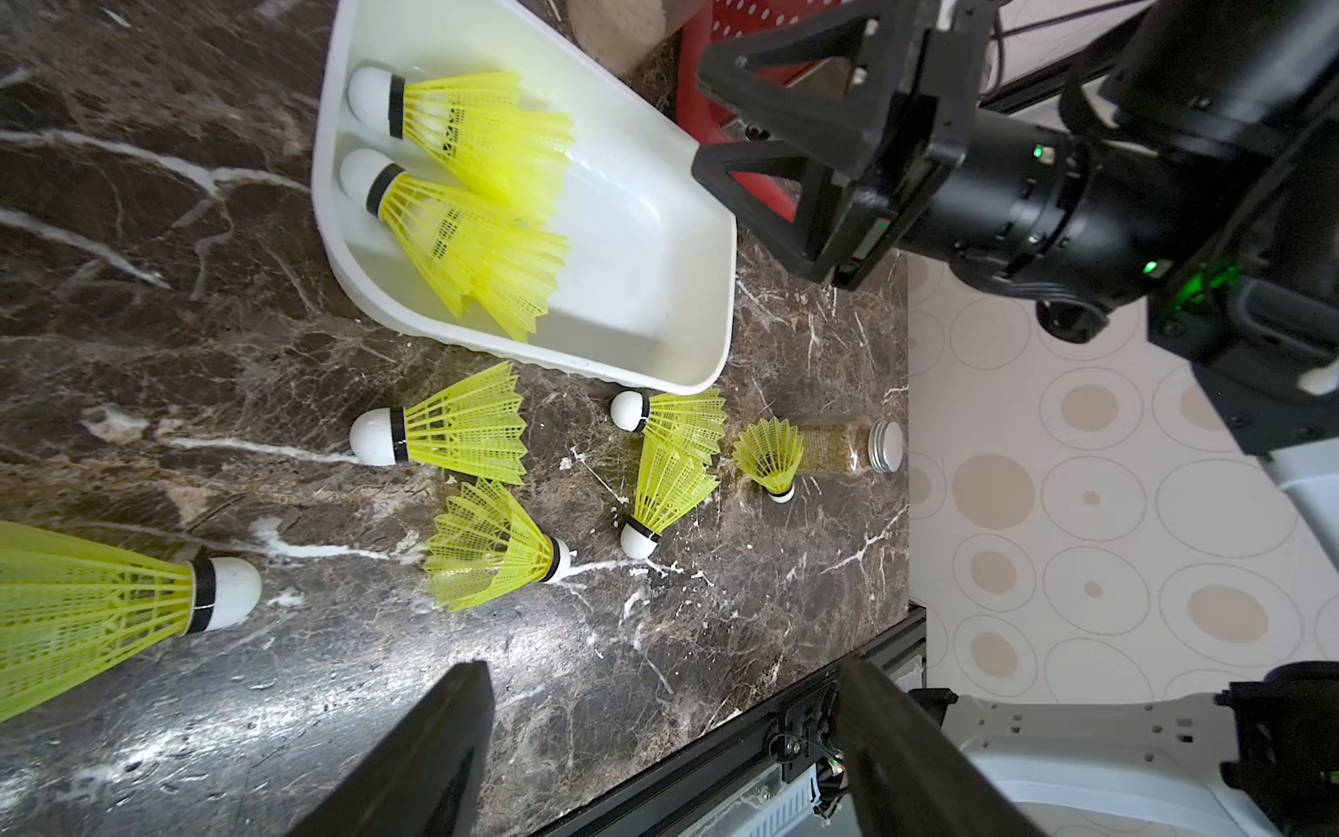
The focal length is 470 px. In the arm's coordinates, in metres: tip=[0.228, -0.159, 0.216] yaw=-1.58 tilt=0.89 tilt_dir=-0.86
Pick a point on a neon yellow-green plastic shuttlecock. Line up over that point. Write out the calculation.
Neon yellow-green plastic shuttlecock: at (490, 547)
Going straight down, the gripper lands at: (395, 541)
Gap right in the picture ≈ 0.050 m
Gap up in the picture ≈ -0.010 m
Picture right, in the arm's axes = (cos(yaw), sin(yaw)) = (cos(-1.58), sin(-1.58)) = (-0.009, -1.000)
Picture up, in the arm's axes = (-sin(yaw), cos(yaw)) = (1.000, -0.009)
Move = gap right * picture right + gap up * picture up = 0.050 * (-0.009, -1.000) + (-0.010) * (1.000, -0.009) = (-0.010, -0.050) m
New position = tip + move = (0.228, -0.159) + (-0.010, -0.050) = (0.218, -0.209) m
Length of the move = sqrt((-0.010)^2 + (-0.050)^2) = 0.051 m
Lined up already (within 0.02 m)? 0.051 >= 0.02, so no
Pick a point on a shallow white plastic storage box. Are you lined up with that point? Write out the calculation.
Shallow white plastic storage box: at (634, 326)
Going straight down, the gripper lands at: (395, 541)
Gap right in the picture ≈ 0.157 m
Gap up in the picture ≈ 0.132 m
Picture right, in the arm's axes = (cos(yaw), sin(yaw)) = (cos(-1.58), sin(-1.58)) = (-0.009, -1.000)
Picture up, in the arm's axes = (-sin(yaw), cos(yaw)) = (1.000, -0.009)
Move = gap right * picture right + gap up * picture up = 0.157 * (-0.009, -1.000) + 0.132 * (1.000, -0.009) = (0.131, -0.158) m
New position = tip + move = (0.228, -0.159) + (0.131, -0.158) = (0.359, -0.317) m
Length of the move = sqrt(0.131^2 + (-0.158)^2) = 0.205 m
Lined up (within 0.02 m)? 0.205 >= 0.02, so no
